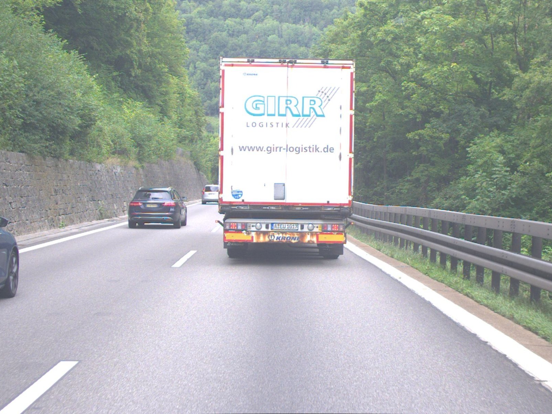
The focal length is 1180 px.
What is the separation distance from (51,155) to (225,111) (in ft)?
60.1

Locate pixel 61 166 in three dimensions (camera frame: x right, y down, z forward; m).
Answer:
(-7.25, -1.35, 40.10)

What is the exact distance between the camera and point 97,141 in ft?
163

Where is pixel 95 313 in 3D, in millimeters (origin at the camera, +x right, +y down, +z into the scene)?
(-2143, 1255, 14085)

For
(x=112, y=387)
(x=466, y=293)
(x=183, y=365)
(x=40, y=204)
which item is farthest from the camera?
(x=40, y=204)

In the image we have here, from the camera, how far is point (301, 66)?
21713 mm

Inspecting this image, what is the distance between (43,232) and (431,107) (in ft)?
95.2

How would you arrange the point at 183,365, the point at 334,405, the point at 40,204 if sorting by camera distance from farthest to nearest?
the point at 40,204 → the point at 183,365 → the point at 334,405

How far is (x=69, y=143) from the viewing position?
41904 millimetres

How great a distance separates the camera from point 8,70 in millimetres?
33080

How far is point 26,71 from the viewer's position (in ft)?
115

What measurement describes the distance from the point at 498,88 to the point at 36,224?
26922 mm

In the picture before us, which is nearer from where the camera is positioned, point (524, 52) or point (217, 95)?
point (217, 95)

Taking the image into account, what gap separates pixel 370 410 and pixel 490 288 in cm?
1030

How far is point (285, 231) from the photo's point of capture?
22127 millimetres

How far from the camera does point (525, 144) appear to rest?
47546mm

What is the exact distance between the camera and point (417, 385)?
365 inches

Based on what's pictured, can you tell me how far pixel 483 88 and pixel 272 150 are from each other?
34.0m

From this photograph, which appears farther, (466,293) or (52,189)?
(52,189)

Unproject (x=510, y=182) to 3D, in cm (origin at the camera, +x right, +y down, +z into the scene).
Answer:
(912, -94, 4579)

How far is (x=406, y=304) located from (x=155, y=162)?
56610mm

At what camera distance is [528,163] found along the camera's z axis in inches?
1884

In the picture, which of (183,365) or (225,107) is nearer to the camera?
(183,365)
